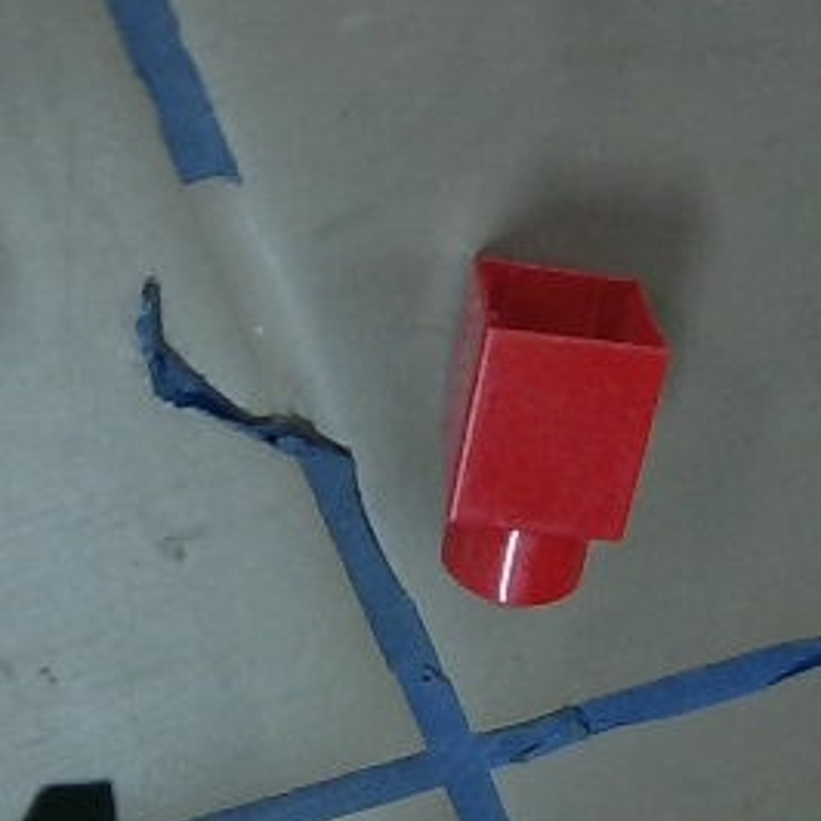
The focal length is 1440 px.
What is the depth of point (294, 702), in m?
0.293
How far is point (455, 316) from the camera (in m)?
0.262
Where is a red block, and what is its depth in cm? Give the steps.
Location: (563, 344)
Edges: (525, 604), (577, 271)
Size in pixels = √((577 - 525)² + (604 - 271)²) = 337 px
True size ≈ 5.9 cm
Depth = focal length · true size / size in pixels = 1440 · 5.9 / 337 = 25.2 cm
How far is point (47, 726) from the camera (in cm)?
29.3
